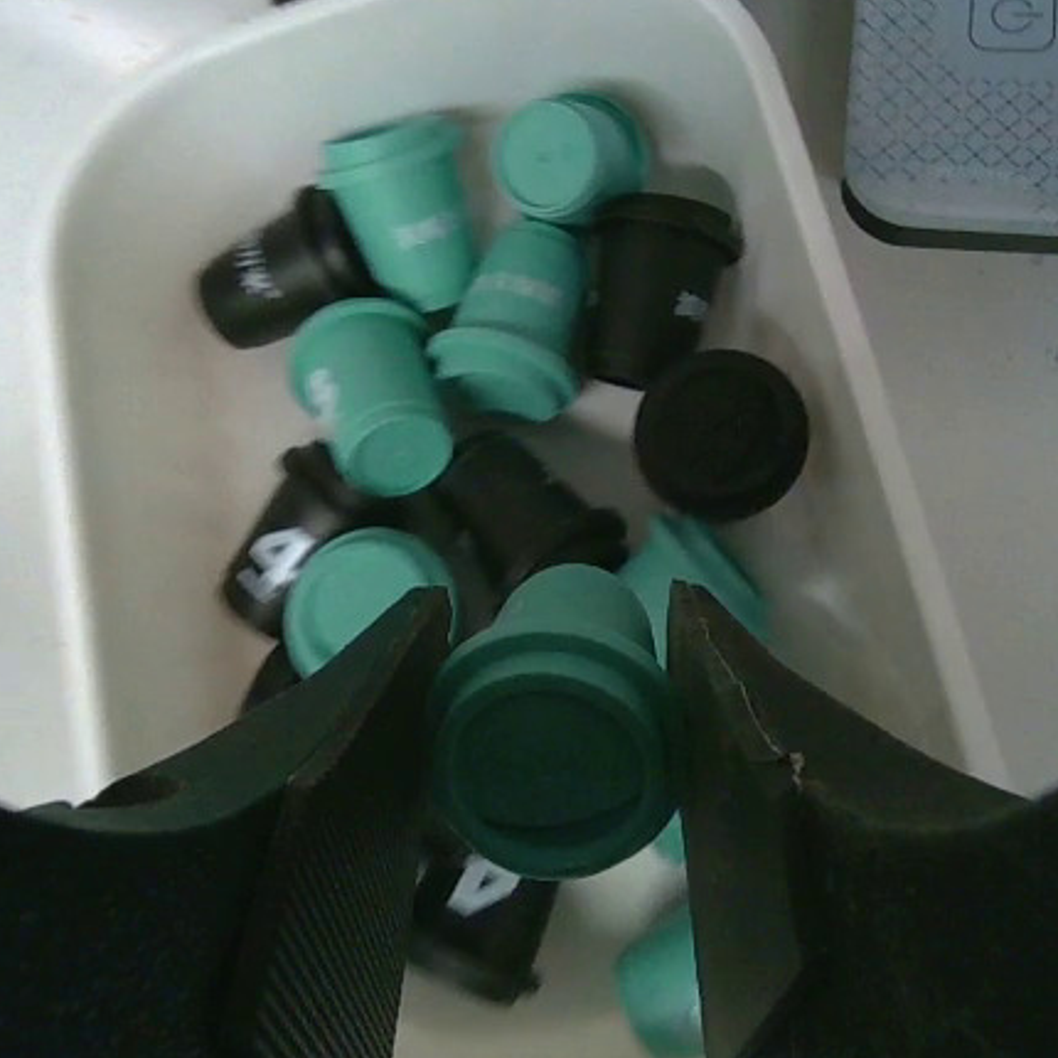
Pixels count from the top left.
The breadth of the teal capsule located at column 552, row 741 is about 2.8 cm.
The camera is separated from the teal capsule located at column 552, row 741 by 11.6 cm.
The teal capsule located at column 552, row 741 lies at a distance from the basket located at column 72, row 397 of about 13.9 cm.
